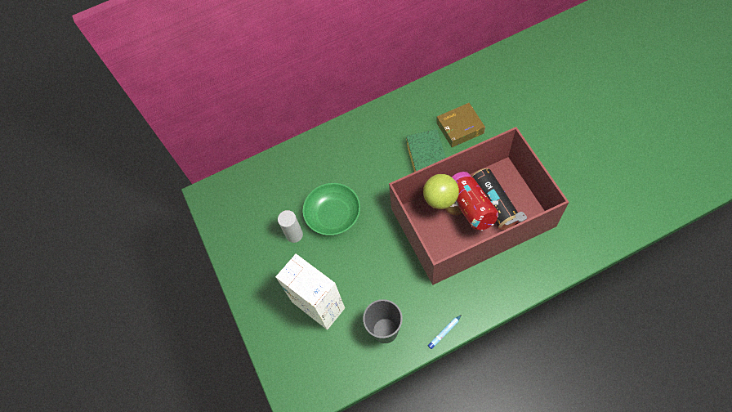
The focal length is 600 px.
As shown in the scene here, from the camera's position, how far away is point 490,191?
1.281 metres

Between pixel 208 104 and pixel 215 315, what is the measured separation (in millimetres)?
844

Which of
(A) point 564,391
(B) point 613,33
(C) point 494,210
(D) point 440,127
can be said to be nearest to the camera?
(C) point 494,210

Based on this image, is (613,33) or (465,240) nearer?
(465,240)

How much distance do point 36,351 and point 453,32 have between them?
174.3 centimetres

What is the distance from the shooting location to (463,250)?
1.158 meters

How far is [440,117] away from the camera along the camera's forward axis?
1403mm

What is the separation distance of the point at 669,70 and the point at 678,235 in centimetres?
81.7

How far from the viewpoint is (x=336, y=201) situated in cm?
135.8

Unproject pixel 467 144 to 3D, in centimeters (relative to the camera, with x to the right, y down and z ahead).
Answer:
(23.8, -14.4, 140.0)

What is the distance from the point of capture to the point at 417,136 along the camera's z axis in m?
1.379

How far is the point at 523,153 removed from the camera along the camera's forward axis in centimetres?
128.4

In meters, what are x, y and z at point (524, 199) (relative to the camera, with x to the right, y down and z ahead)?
(0.352, -0.015, 1.324)

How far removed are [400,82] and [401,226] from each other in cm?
66.9

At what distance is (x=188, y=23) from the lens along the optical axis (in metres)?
1.288

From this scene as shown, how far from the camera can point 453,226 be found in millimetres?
1308

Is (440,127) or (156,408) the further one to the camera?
(156,408)
